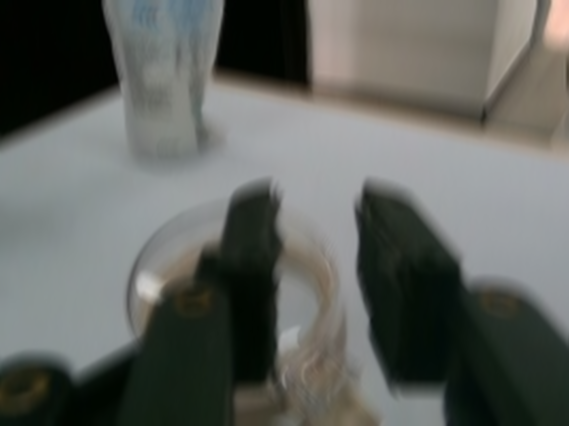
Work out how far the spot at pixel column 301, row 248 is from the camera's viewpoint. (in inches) It's about 7.7 inches away.
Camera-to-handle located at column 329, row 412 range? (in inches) I'd estimate 5.5 inches.
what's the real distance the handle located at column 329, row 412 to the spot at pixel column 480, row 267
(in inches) About 7.6 inches, straight-line.
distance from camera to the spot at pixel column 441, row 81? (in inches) 66.0 inches from the camera.
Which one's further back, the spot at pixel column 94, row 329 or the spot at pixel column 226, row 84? the spot at pixel column 226, row 84
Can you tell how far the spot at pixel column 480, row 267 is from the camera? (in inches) The depth is 11.7 inches.
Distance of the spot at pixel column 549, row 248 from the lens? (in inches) About 11.9 inches.
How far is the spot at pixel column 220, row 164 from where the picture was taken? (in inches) It's roughly 17.0 inches from the lens.
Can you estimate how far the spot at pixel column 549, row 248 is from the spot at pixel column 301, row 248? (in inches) Roughly 7.8 inches.
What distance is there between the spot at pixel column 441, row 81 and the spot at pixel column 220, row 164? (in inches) About 57.5 inches apart.
